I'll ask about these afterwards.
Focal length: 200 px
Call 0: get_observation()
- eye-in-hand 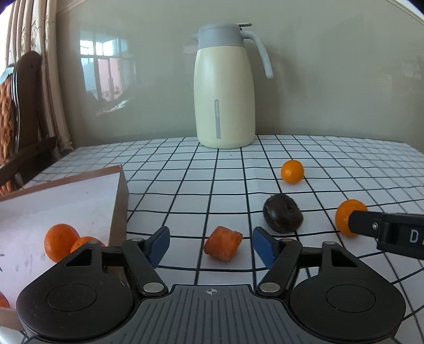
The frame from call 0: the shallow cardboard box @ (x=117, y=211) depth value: 0.175m
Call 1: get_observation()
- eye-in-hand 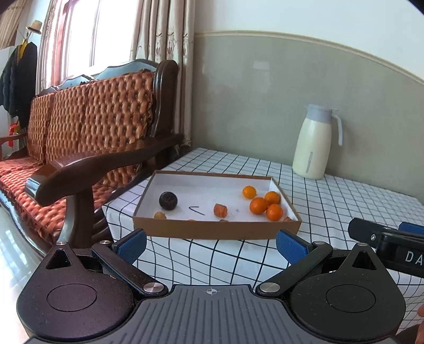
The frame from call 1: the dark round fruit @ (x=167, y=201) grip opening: 0.044m
